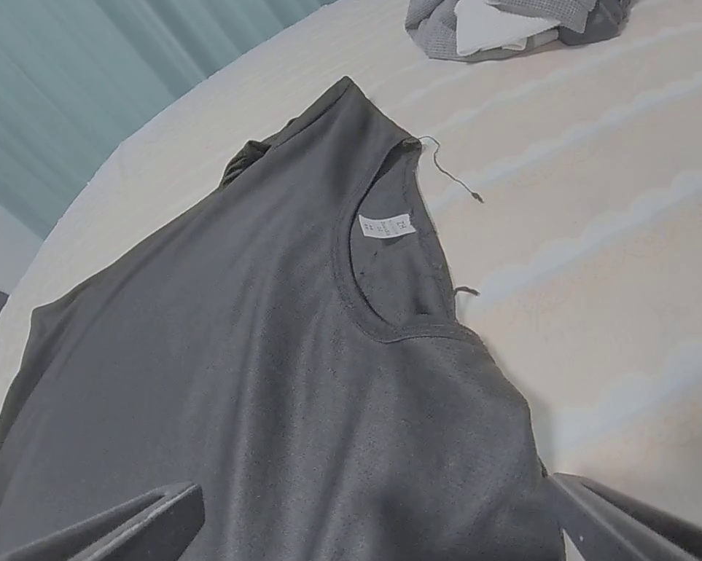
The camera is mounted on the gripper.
The range from the camera to the spot at pixel (82, 452) is 25 cm.
Of the spot at pixel (89, 170) and the spot at pixel (348, 320), the one in front from the camera's view is the spot at pixel (348, 320).
The image puts the spot at pixel (107, 290) at a depth of 39 cm.
The spot at pixel (320, 371) and the spot at pixel (168, 21) differ in depth, and the closer of them is the spot at pixel (320, 371).
The spot at pixel (428, 358) has a depth from the camera of 15 cm.
